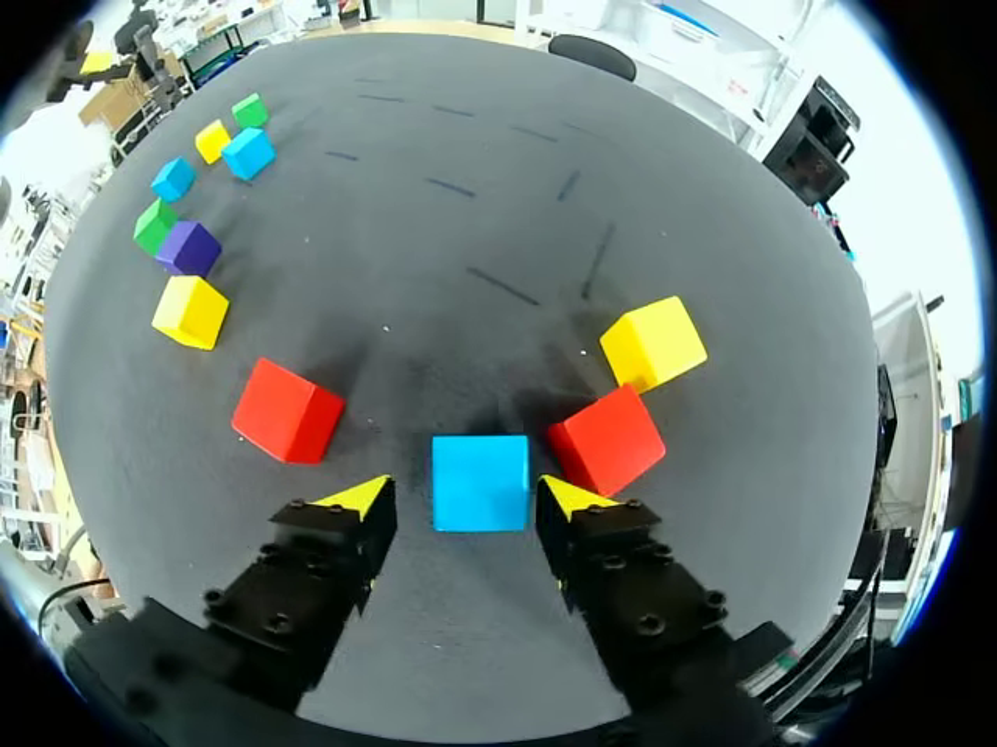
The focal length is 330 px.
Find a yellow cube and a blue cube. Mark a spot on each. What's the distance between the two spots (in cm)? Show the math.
Yellow cube: at (651, 343), depth: about 11.0 cm
Blue cube: at (479, 470), depth: about 9.6 cm
Difference across the image: about 7.6 cm
Depth difference = 11.0 - 9.6 = 1.4 cm
Straight-line distance = sqrt(difference across the image^2 + depth difference^2) = sqrt(7.6^2 + 1.4^2) = 7.7 cm
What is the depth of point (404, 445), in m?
0.127
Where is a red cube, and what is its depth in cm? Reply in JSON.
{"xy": [285, 413], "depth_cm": 9.9}
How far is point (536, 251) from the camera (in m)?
0.157
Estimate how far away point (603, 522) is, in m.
0.071
